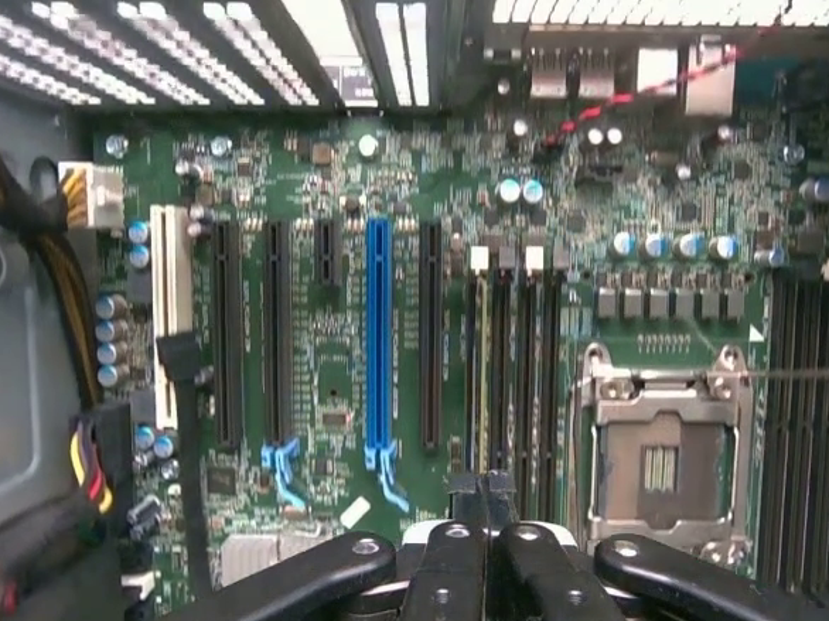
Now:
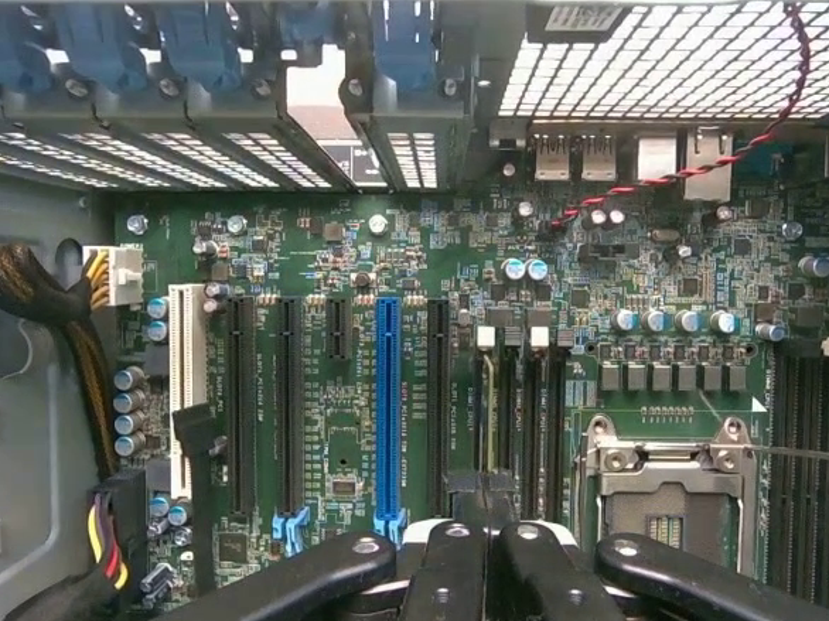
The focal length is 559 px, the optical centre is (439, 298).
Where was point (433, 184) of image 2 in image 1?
[425, 101]
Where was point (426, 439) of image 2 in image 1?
[418, 369]
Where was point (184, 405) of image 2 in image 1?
[168, 331]
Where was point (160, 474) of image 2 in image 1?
[145, 405]
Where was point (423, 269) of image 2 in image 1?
[415, 193]
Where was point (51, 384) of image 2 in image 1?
[29, 307]
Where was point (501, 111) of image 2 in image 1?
[495, 16]
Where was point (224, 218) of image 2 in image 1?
[207, 140]
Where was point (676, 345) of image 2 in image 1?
[674, 272]
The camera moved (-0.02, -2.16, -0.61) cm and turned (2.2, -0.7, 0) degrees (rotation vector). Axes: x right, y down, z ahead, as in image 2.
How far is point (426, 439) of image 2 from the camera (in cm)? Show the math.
In image 1: (418, 369)
Lens distortion: small
Without the rotation = (418, 369) rotated by (-2.2, 0.7, 0) degrees = (425, 391)
Shift in y = 391 - 439 = -48 px
Pixels from centre = 391 - 298 = 93 px
Depth = (focal length · move down - pixels from centre · move ahead) / shift = (559 · (-2.16) - 93 · (-0.61)) / (-48) = (-1207.44 - (-56.73)) / (-48) = -1150.71 / (-48) = 24.0 cm
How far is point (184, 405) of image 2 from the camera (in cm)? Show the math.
In image 1: (168, 331)
Lens distortion: small
Without the rotation = (168, 331) rotated by (-2.2, 0.7, 0) degrees = (176, 352)
Shift in y = 352 - 405 = -53 px
Pixels from centre = 352 - 298 = 54 px
Depth = (focal length · move down - pixels from centre · move ahead) / shift = (559 · (-2.16) - 54 · (-0.61)) / (-53) = (-1207.44 - (-32.94)) / (-53) = -1174.5 / (-53) = 22.2 cm
